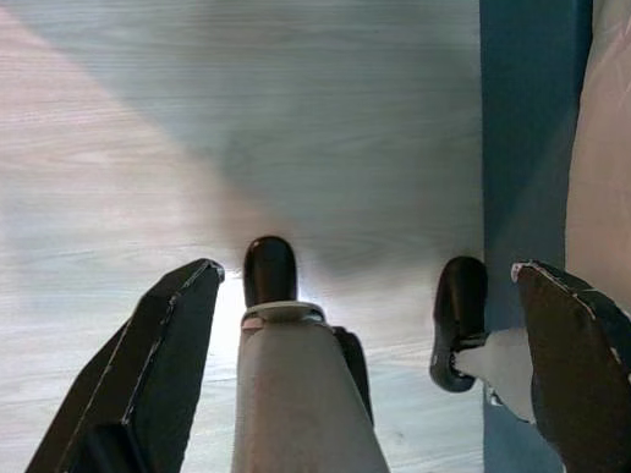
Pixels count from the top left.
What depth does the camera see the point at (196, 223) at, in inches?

24.5 in.

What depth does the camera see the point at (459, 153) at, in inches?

25.4 in.

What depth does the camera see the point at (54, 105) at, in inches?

23.4 in.

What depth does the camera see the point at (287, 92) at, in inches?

24.1 in.

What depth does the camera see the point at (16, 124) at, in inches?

23.4 in.

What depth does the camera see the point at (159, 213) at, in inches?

24.4 in.

